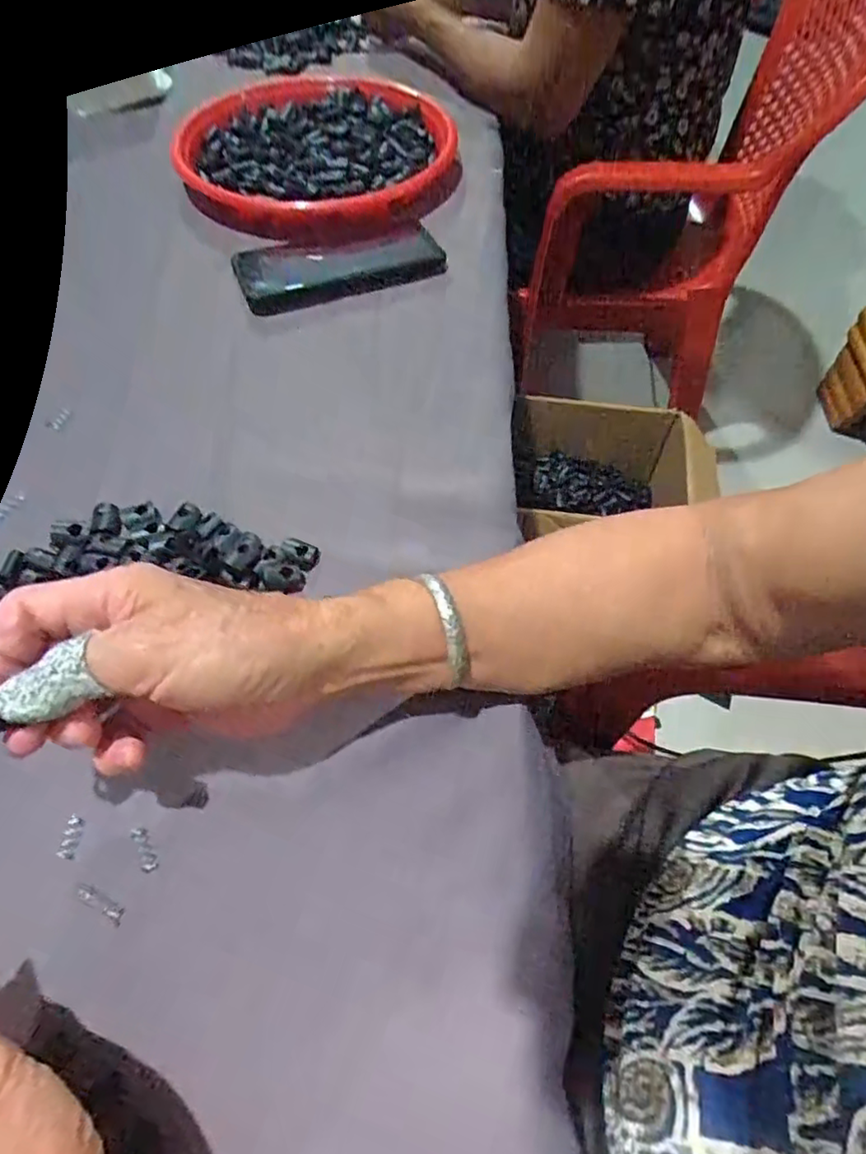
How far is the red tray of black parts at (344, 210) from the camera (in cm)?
57.1
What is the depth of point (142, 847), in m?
0.28
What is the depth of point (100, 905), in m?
0.27
